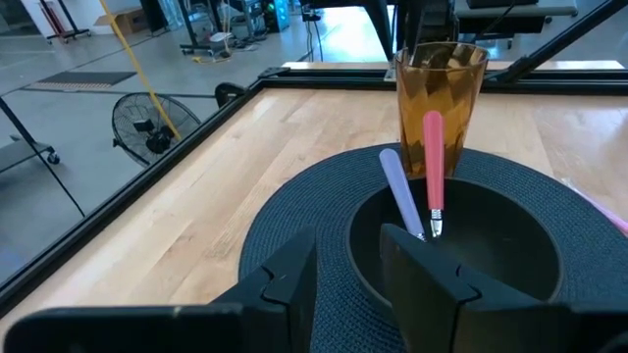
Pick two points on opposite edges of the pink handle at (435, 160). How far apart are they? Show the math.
True size: about 9.4 cm
Edge pixels: (432, 111), (438, 209)
Apparent size = sqrt((438 - 432)^2 + (209 - 111)^2) = 98 px
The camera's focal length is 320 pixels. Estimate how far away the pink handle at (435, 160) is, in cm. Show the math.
Distance from the camera = focal length * true size / apparent size = 320 * 9.4 / 98 = 30.7 cm
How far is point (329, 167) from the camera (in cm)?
45.7
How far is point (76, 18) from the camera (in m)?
5.492
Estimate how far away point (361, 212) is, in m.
0.279
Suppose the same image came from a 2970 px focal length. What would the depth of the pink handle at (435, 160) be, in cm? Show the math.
Distance from the camera = focal length * true size / apparent size = 2970 * 9.4 / 98 = 284.9 cm
